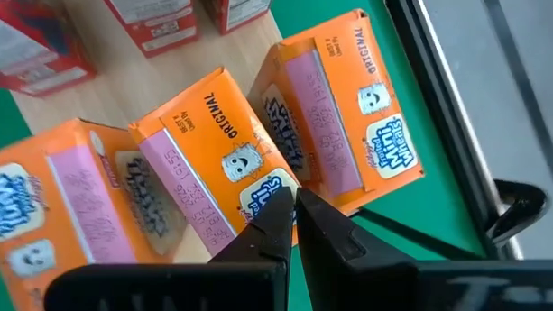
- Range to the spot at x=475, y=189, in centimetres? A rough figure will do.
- 31 cm.
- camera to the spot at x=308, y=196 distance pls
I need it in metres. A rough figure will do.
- Depth: 0.10 m.
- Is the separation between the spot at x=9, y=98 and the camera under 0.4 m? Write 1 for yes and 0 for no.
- 1
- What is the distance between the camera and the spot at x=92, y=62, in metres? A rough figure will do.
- About 0.21 m from the camera.
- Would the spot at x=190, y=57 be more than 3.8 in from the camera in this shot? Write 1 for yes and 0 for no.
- 1
